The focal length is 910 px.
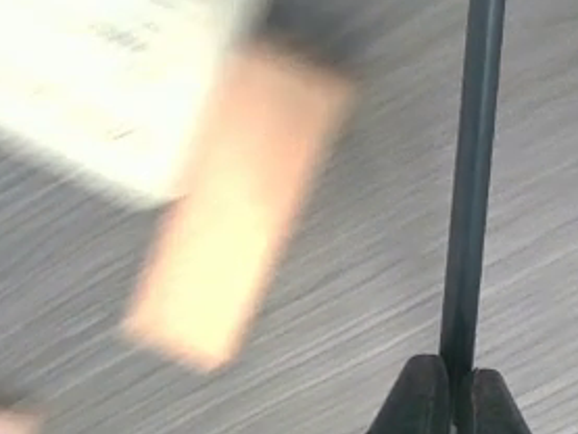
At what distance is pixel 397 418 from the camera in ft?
0.371

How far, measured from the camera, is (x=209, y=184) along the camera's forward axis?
0.201m

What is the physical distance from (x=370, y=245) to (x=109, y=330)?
0.071 metres

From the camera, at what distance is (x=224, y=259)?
0.208 meters

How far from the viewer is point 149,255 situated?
22.6cm

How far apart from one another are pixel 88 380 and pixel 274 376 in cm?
4.8

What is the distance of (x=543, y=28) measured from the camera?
187mm

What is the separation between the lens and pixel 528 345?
213mm

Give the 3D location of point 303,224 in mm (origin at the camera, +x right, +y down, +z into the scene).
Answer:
(4, 2, 215)

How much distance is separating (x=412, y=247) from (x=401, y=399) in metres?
0.092

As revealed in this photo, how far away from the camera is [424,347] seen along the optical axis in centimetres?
22.0

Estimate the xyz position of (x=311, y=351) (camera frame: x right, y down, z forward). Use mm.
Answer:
(7, 34, 227)

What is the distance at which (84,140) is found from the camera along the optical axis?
0.216m

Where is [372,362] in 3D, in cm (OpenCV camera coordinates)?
(2.1, 3.6, 22.4)

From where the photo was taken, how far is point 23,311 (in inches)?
9.44
